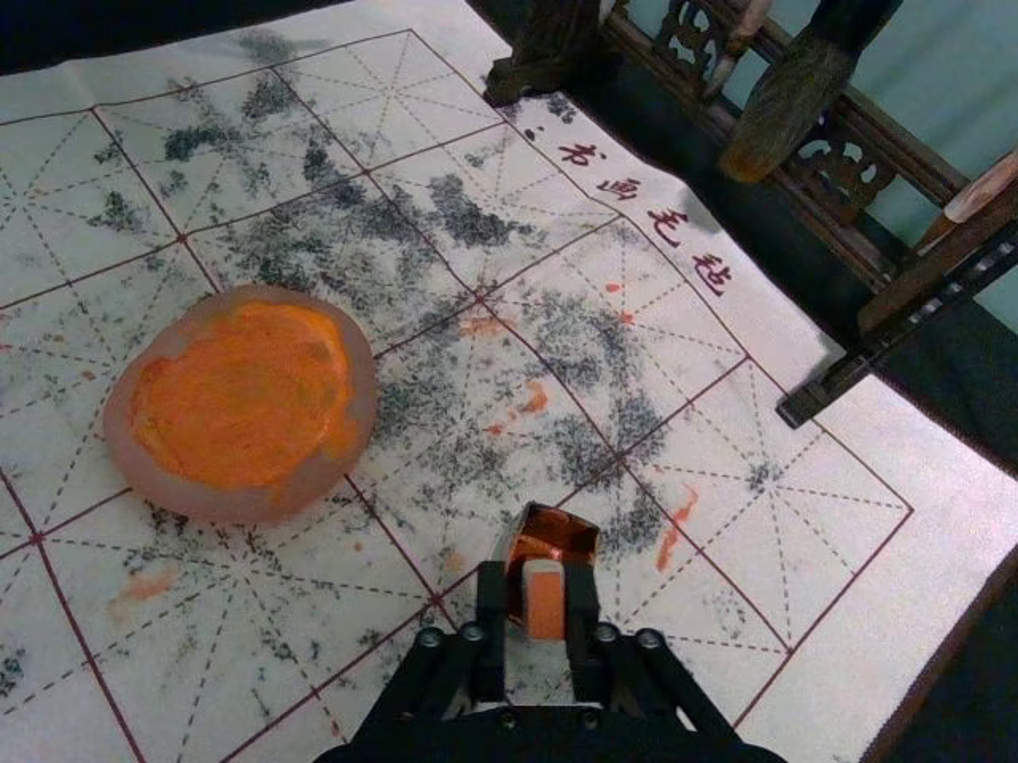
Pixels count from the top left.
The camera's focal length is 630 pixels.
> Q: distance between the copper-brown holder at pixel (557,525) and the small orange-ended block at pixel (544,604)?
About 5.9 cm.
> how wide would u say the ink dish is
10.2 cm wide.
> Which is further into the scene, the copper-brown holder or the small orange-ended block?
Farther: the copper-brown holder
